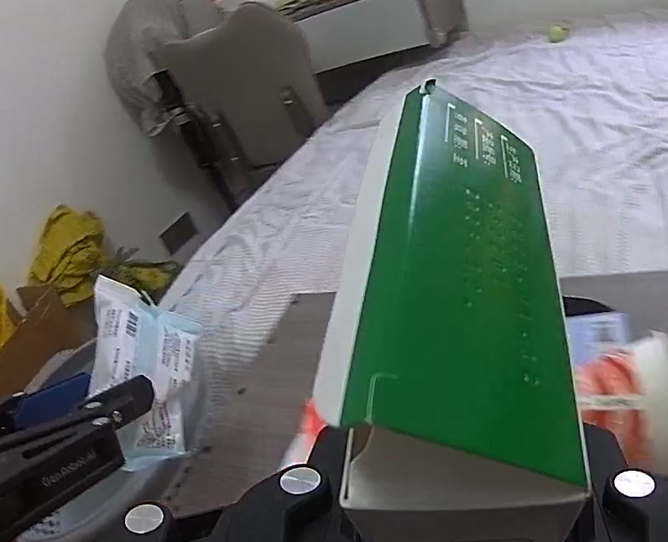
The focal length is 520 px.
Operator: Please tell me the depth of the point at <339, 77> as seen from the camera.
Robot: 1.59 m.
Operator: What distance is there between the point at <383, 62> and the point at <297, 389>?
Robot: 1.41 m.
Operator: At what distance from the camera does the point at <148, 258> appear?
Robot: 1.75 m.
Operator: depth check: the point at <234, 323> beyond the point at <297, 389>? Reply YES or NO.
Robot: YES.
